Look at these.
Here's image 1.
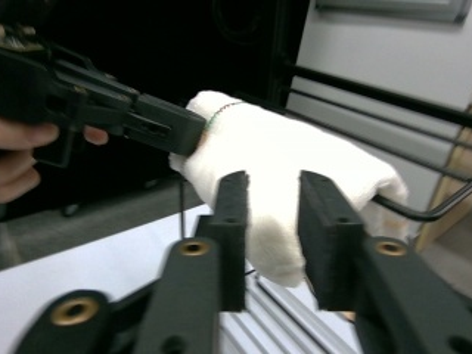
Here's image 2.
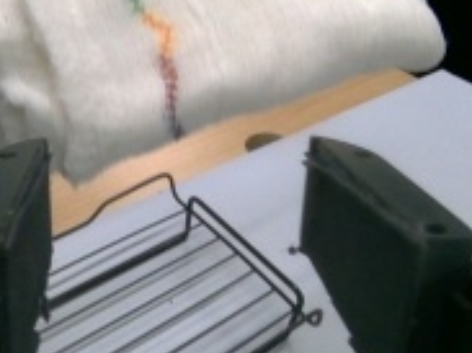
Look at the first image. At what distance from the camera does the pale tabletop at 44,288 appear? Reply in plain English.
I'd estimate 406 mm.
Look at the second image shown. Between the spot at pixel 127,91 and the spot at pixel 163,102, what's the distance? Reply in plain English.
~10 mm
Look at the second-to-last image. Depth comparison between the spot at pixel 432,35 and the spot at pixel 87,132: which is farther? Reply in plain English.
The farther one is the spot at pixel 432,35.
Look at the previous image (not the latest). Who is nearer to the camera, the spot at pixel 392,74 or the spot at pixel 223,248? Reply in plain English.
Closer: the spot at pixel 223,248
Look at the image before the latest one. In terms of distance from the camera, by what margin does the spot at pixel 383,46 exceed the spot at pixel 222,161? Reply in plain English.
Roughly 1075 mm farther from the camera.
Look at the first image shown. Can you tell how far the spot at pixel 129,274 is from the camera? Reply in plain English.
434 mm or so.
